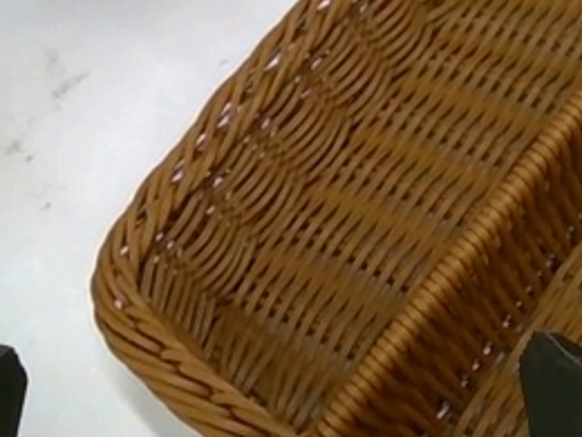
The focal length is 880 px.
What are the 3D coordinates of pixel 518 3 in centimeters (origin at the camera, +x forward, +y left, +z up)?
(33.6, -8.6, 8.2)

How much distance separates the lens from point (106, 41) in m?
0.425

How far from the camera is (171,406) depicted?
0.244 metres

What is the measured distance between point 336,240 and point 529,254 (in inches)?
2.95

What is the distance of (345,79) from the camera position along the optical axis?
1.041 feet

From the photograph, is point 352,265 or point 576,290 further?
point 352,265

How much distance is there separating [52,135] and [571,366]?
327mm

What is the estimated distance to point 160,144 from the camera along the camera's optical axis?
37.9 cm

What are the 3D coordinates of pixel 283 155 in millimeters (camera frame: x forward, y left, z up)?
(312, 3, 22)

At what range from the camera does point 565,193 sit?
0.261 metres

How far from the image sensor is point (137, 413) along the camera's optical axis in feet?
1.047

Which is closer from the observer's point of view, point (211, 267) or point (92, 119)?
point (211, 267)

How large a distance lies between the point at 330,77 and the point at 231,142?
0.047m

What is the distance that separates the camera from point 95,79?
415 mm

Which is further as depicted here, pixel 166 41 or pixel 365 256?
pixel 166 41

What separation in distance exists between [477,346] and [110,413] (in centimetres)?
14.1

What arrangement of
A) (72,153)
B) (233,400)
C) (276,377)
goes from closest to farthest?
(233,400) < (276,377) < (72,153)

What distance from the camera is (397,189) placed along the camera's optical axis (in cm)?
31.7

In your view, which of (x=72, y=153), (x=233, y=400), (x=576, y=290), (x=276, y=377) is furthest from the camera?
(x=72, y=153)

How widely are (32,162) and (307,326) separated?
173mm

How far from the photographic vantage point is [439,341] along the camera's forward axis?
9.52 inches

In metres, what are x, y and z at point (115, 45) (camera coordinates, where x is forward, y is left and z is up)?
(0.421, 0.083, 0.082)

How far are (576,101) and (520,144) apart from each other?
0.202ft
